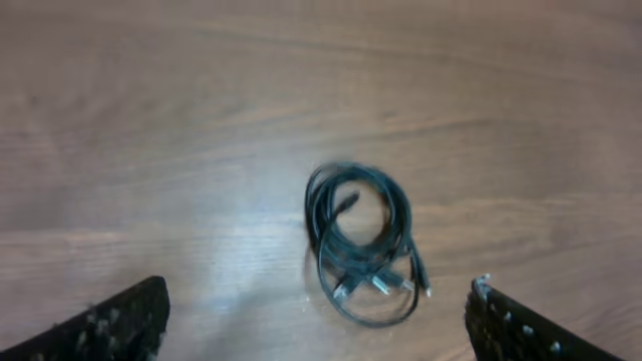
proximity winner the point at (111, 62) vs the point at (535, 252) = the point at (111, 62)
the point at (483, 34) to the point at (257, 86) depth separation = 15.6cm
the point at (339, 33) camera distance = 41.9cm
